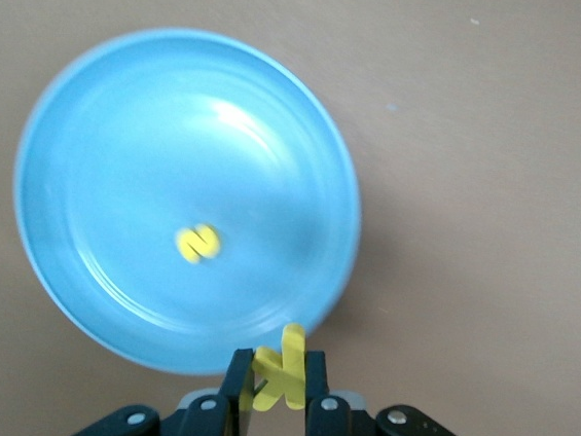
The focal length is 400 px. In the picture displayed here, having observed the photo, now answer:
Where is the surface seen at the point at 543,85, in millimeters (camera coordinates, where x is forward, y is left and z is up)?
(223, -145, 76)

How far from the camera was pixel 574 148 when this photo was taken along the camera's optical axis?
228 millimetres

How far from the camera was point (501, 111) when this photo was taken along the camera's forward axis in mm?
228

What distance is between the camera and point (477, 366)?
25.7 centimetres

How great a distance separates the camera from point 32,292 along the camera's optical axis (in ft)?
0.89

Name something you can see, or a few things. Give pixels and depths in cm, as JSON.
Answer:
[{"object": "blue plate", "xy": [96, 156], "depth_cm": 24.0}]

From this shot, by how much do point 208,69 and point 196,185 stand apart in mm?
67

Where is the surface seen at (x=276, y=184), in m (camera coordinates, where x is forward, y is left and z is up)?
(0.239, 0.008, 0.020)

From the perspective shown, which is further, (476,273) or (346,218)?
(476,273)

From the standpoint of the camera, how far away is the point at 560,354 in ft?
0.83

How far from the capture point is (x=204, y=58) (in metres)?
0.22

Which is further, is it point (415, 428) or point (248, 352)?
point (248, 352)

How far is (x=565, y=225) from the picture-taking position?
0.24 meters

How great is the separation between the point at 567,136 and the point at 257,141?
7.15 inches

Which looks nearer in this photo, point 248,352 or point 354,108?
point 248,352

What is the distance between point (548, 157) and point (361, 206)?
0.11m

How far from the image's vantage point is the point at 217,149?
0.780 feet
